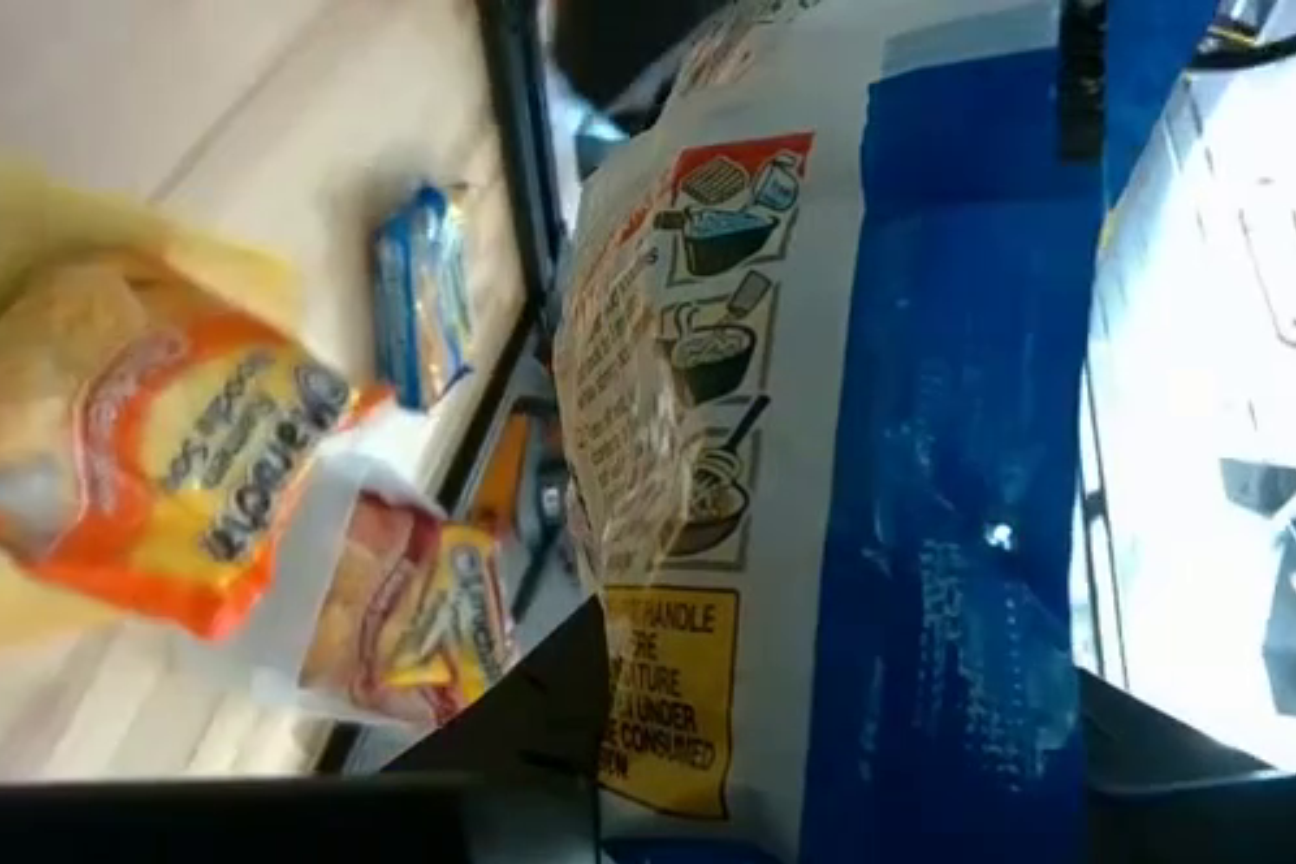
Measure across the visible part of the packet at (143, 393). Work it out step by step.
Physical size ≈ 10.4 cm
Endpoints: (37, 575), (204, 290)
Size in pixels = √((204 − 37)² + (575 − 290)²) = 330 px
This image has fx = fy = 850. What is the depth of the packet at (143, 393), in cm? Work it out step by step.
Depth = focal length × physical size / size in pixels = 850 × 10.4 / 330 = 26.8 cm
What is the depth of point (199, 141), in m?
0.351
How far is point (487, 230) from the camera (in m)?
0.688
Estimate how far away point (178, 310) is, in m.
0.278
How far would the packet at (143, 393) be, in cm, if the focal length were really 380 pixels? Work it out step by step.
Depth = focal length × physical size / size in pixels = 380 × 10.4 / 330 = 12.0 cm
